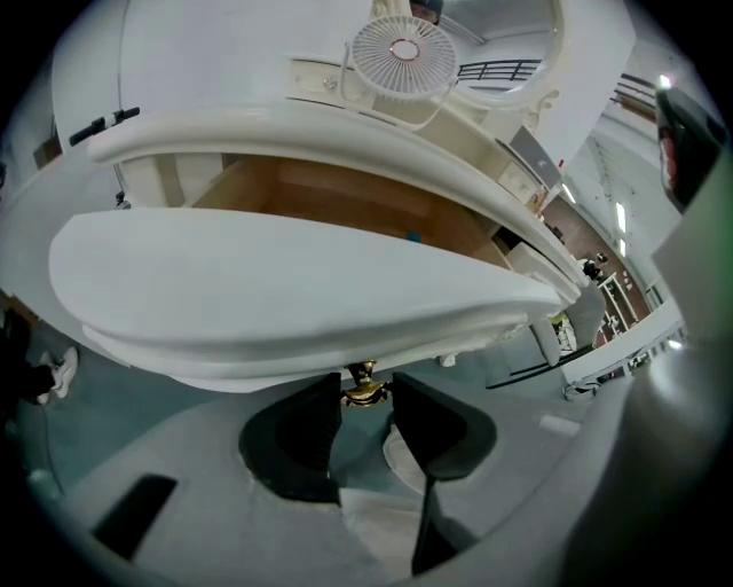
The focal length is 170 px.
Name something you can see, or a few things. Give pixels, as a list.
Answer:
- small brass knob [364,392]

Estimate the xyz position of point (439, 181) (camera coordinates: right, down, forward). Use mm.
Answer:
(55, -83, 113)

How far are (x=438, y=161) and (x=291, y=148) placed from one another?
0.319 ft

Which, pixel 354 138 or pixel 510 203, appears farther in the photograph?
pixel 510 203

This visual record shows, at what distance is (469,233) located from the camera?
0.721ft

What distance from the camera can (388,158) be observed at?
0.096 metres

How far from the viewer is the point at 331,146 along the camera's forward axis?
0.277ft

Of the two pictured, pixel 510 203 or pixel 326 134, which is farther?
pixel 510 203

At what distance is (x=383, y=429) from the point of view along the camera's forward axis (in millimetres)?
578

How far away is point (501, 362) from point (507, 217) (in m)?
1.348

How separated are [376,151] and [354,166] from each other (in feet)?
0.056

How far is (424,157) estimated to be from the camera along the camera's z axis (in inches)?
3.83

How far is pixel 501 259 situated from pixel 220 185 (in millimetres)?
304

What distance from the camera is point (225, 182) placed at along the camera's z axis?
111 mm

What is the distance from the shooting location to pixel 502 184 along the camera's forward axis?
14.65 inches

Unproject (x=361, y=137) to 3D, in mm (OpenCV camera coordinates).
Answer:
(-3, -91, 83)

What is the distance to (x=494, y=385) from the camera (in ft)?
2.768
